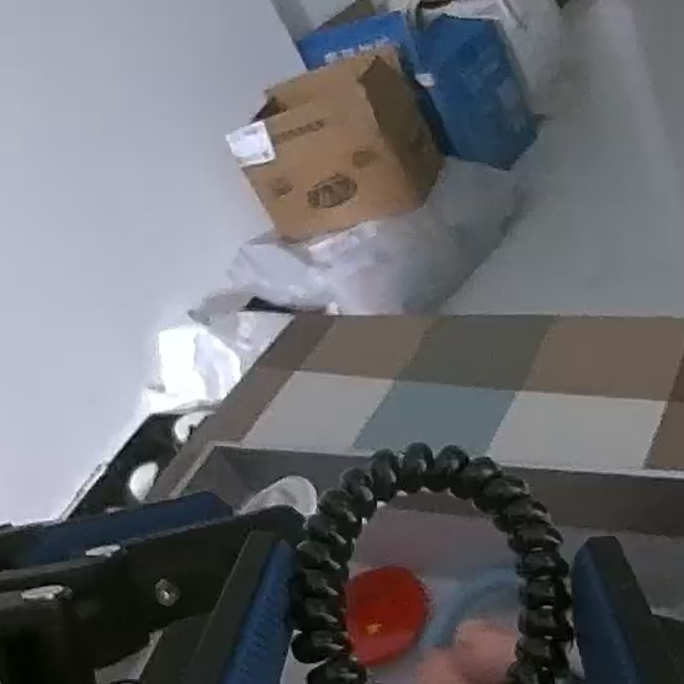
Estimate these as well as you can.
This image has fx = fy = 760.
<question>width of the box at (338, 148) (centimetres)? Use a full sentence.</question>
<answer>The real width of the box at (338, 148) is roughly 29.1 cm.</answer>
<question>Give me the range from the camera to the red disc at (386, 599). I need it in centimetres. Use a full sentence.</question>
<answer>From the viewpoint of this photo, the red disc at (386, 599) is 24.1 cm away.</answer>
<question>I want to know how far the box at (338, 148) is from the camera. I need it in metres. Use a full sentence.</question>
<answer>From the viewpoint of this photo, the box at (338, 148) is 1.110 m away.</answer>
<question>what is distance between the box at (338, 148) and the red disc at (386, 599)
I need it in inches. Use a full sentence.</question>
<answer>The distance from the box at (338, 148) to the red disc at (386, 599) is 37.9 in.</answer>
